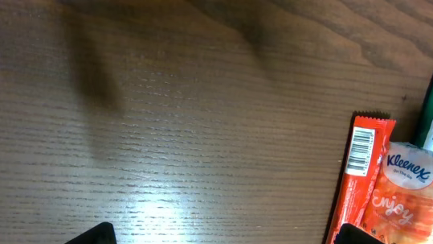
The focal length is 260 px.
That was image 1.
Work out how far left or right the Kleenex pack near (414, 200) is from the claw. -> 12 centimeters to the right.
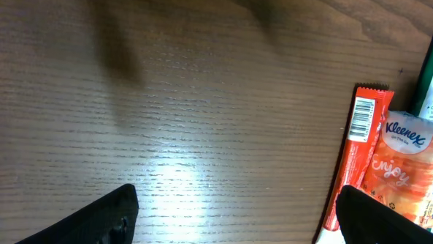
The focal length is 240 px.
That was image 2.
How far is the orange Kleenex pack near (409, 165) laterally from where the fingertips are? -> 13 centimeters to the right.
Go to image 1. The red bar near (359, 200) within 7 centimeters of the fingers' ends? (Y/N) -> N.
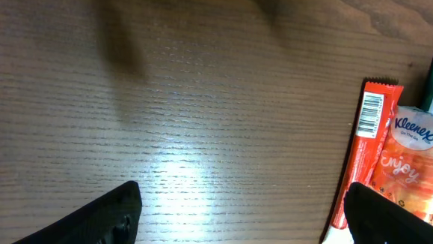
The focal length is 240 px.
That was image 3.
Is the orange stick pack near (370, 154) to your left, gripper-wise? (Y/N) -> N.
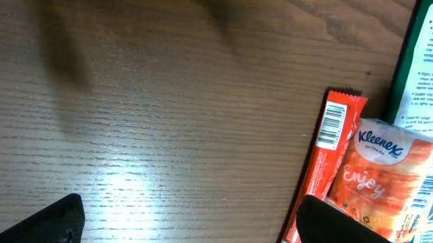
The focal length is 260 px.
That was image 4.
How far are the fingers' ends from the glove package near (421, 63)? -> Approximately 21 centimeters.
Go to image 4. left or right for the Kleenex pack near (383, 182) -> Right.
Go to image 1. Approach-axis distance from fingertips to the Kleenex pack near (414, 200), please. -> Approximately 6 centimeters.
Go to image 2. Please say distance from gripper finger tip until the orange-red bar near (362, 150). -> Approximately 14 centimeters.
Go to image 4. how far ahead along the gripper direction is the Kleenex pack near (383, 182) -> Approximately 6 centimeters.
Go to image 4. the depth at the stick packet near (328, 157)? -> Approximately 18 centimeters.
